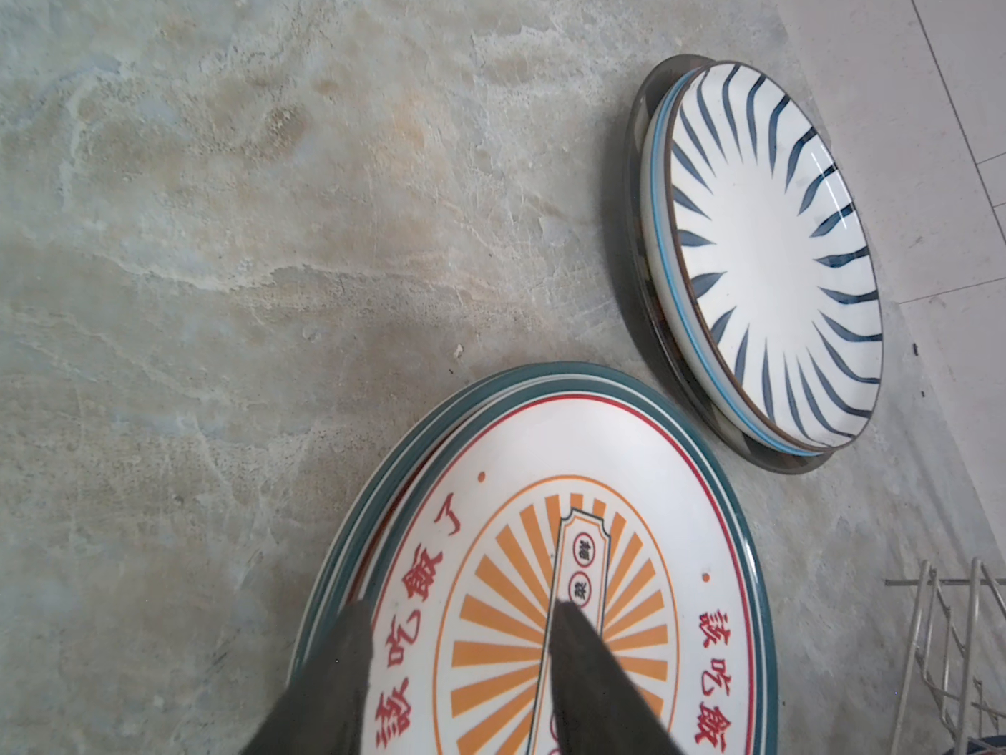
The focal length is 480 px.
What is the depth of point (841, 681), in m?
0.26
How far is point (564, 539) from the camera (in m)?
0.17
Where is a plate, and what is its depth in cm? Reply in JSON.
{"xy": [758, 252], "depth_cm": 25.9}
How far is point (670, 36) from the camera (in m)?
0.30
